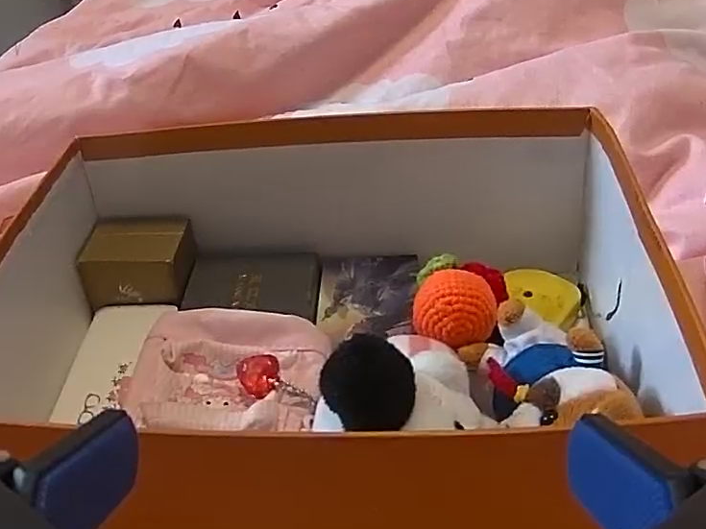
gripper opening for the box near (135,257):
69 mm
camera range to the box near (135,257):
389 mm
